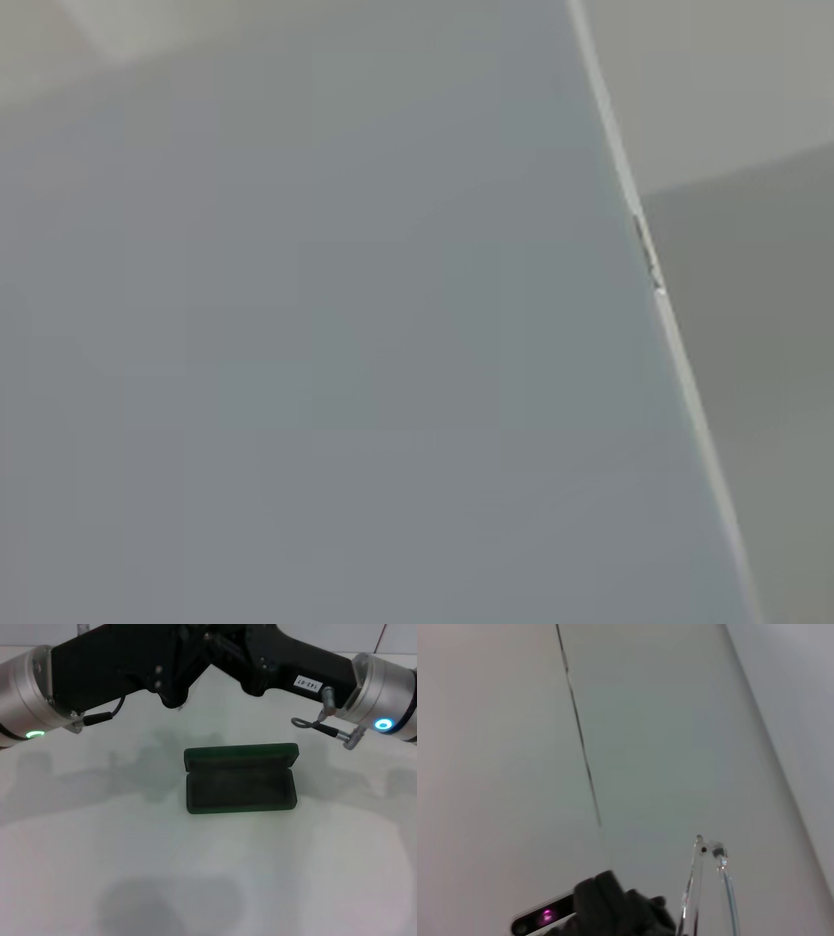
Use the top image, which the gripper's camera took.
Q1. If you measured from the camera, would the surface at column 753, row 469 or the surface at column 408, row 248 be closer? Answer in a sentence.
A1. It looks like the surface at column 408, row 248 is nearer.

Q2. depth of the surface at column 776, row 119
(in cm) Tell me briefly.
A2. Close to 232 cm.

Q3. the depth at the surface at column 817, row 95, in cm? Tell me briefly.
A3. 233 cm.

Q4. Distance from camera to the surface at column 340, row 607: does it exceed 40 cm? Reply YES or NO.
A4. YES

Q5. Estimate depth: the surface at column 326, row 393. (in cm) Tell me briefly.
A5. 94 cm, roughly.

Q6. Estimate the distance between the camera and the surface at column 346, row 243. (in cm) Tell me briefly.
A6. Estimated at 97 cm.

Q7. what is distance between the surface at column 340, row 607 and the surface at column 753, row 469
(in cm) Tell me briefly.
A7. roughly 130 cm

